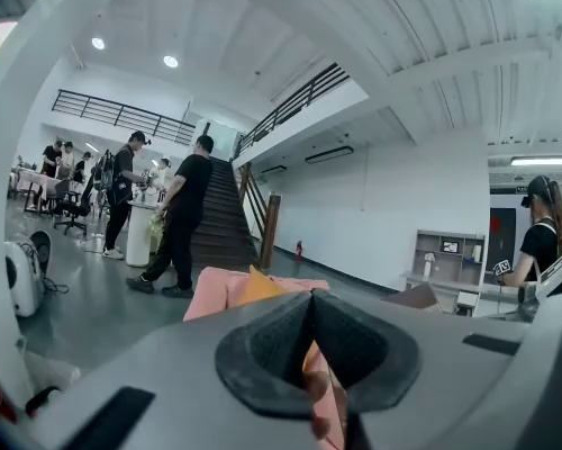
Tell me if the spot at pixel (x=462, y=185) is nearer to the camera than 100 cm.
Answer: Nope.
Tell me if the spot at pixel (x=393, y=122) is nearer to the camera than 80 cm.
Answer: Nope.
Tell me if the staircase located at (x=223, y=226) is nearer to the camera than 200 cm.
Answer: Nope.
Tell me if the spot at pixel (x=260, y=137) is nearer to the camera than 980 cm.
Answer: Yep.
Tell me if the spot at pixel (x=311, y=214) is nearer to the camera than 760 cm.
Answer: Yep.
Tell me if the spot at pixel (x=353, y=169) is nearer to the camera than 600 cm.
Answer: Yep.
